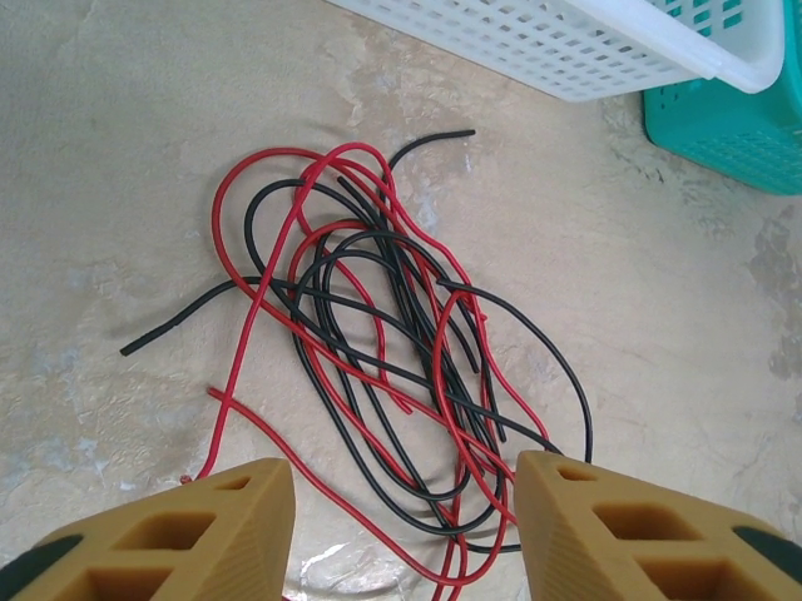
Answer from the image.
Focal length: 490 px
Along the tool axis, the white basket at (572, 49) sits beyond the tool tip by 20.1 centimetres.
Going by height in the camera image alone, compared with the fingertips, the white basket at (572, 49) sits higher.
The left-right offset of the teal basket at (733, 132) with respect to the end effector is 21.1 centimetres right.
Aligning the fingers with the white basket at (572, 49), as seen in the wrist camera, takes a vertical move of 7.7 centimetres up.
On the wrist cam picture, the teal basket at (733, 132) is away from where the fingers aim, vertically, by 3.2 centimetres up.
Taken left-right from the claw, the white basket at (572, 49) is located 8.5 centimetres right.
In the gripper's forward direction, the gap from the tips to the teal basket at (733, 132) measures 25.3 centimetres.
